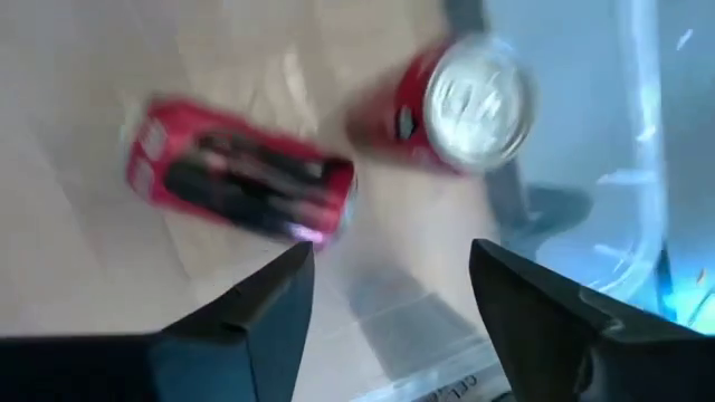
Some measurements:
| lateral gap to the red soda can @ (442, 116) | Right by 1 inch |
| camera range to the red soda can @ (442, 116) | 6 inches |
